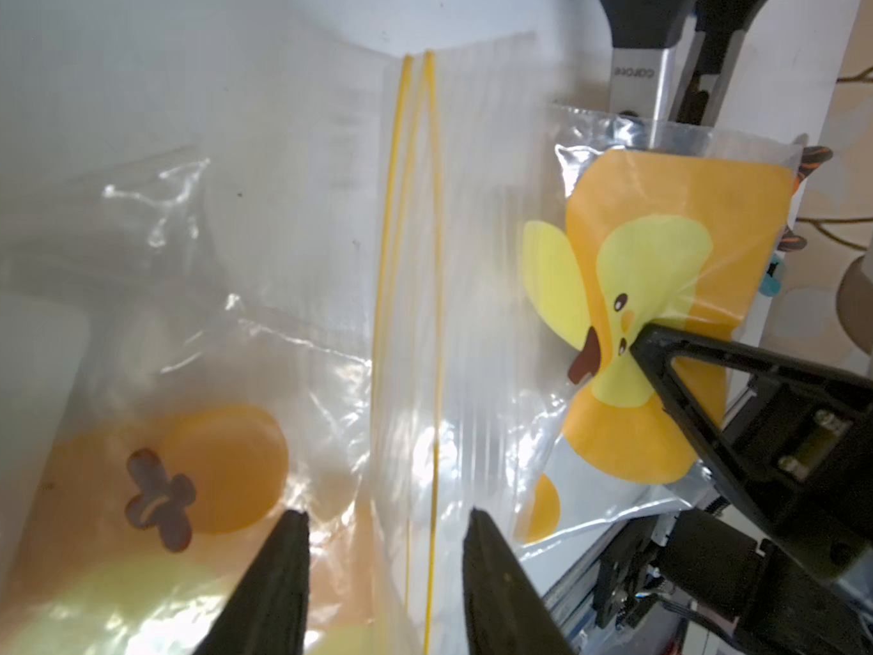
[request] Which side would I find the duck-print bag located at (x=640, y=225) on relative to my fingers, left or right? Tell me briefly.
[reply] Looks like right.
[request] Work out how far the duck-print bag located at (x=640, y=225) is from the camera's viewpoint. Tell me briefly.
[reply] 16.2 cm.
